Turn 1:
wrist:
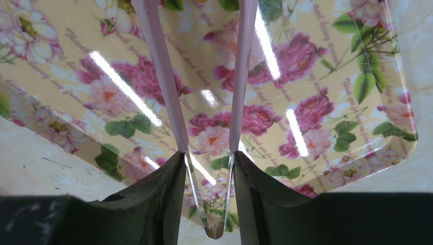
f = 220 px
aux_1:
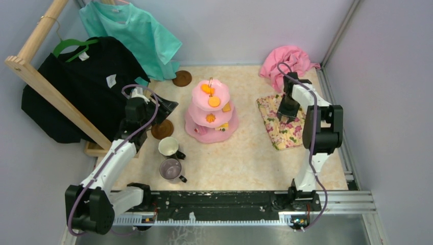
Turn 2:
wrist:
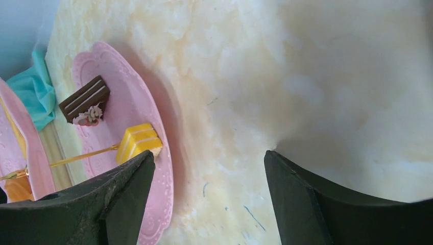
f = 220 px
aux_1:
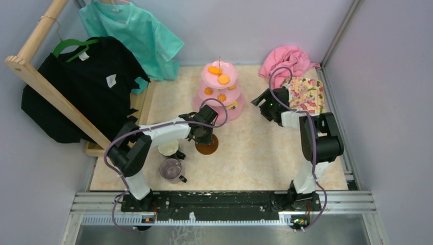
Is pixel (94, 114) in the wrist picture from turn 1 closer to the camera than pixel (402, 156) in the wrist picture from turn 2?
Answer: No.
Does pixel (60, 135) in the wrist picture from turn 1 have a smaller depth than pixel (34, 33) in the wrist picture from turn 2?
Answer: Yes.
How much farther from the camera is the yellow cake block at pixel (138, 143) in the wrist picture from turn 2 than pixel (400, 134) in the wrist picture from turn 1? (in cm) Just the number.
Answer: 4.3
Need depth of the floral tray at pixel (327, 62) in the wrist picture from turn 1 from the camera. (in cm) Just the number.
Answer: 14.0
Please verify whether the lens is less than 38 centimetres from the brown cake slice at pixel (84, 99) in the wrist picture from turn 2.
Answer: Yes.
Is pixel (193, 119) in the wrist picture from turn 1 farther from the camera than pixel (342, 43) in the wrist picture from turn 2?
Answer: Yes.
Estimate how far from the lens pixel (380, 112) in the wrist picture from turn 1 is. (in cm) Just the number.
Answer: 17.0
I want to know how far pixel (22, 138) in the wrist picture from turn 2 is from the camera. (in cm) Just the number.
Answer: 16.6
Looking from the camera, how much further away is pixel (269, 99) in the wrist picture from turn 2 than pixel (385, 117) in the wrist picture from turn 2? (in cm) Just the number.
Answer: 3.9
